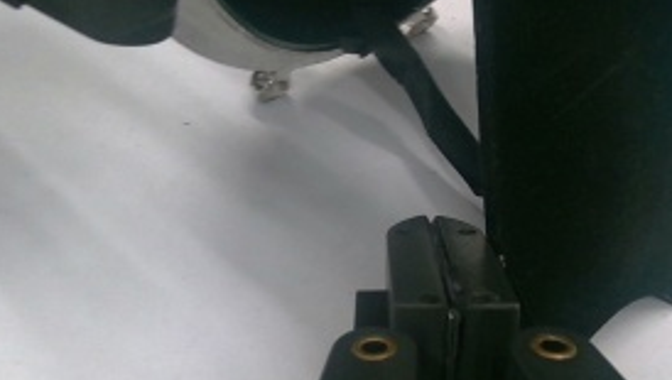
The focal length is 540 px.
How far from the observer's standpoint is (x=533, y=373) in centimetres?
6.1

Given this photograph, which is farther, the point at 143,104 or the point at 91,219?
the point at 143,104

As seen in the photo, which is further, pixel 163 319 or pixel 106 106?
pixel 106 106

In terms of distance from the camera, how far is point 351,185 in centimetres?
15.0

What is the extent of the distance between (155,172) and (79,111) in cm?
3.8

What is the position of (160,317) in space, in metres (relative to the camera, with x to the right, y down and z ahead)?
(-0.041, 0.031, 0.130)

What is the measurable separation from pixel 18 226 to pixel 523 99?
0.132 m

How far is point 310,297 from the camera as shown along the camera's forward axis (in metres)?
0.130

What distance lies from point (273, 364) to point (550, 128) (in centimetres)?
7.8

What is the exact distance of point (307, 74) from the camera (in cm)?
17.9

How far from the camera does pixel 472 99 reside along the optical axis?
0.168 metres

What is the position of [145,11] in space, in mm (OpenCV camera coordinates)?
(-30, -29, 91)

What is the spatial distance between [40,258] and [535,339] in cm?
12.6

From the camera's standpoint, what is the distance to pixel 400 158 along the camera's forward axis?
15.5 centimetres

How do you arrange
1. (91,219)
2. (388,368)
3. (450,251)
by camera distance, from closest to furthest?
(388,368)
(450,251)
(91,219)

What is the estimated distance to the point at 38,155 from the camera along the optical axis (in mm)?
164

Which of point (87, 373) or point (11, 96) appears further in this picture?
point (11, 96)

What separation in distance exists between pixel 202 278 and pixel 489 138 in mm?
82

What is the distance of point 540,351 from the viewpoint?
65 millimetres

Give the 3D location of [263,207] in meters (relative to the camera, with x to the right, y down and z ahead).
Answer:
(-0.019, 0.005, 0.148)

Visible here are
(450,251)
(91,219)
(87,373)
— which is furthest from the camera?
(91,219)

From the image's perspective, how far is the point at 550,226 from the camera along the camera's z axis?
86 mm
